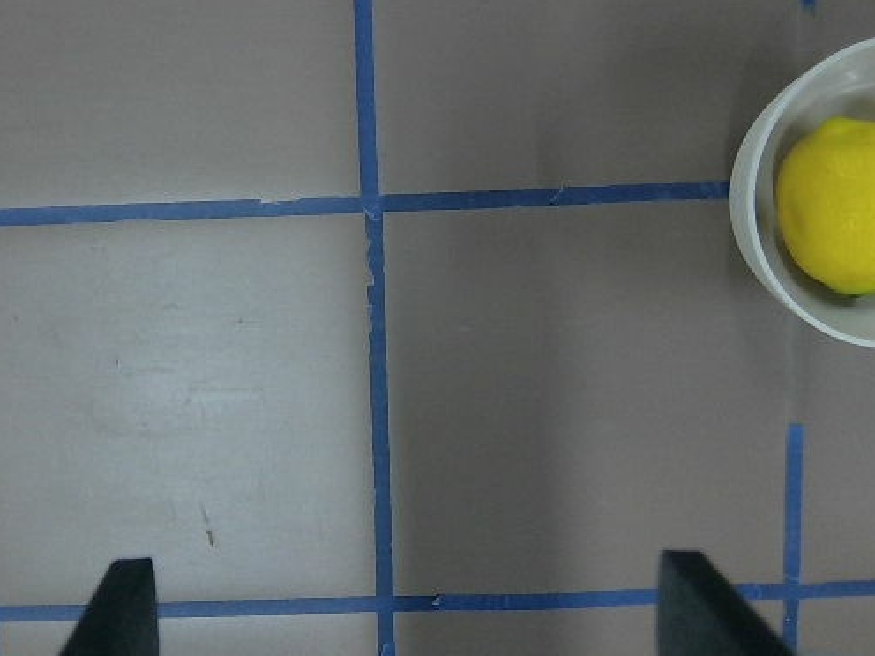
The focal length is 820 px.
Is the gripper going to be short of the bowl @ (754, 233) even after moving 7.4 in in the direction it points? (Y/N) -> Y
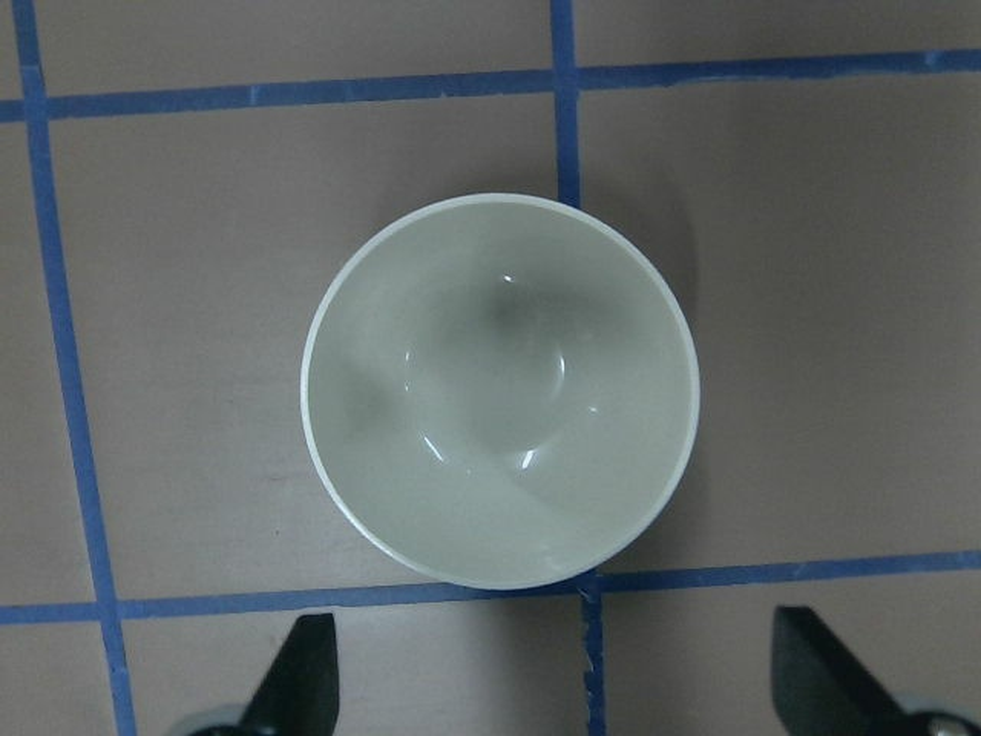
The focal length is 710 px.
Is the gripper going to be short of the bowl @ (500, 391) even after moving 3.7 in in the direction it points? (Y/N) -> Y
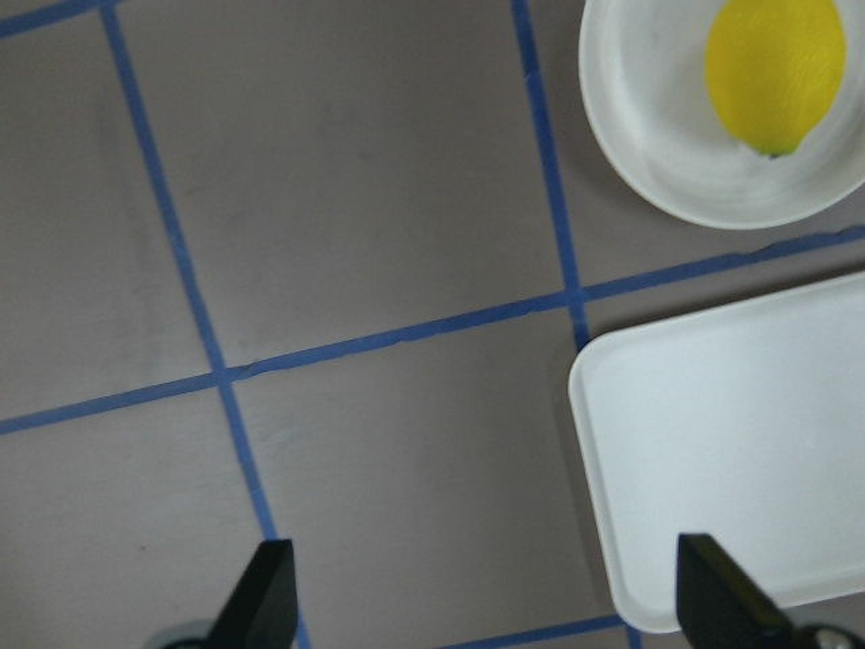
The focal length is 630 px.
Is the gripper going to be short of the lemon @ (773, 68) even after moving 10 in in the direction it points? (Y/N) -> N
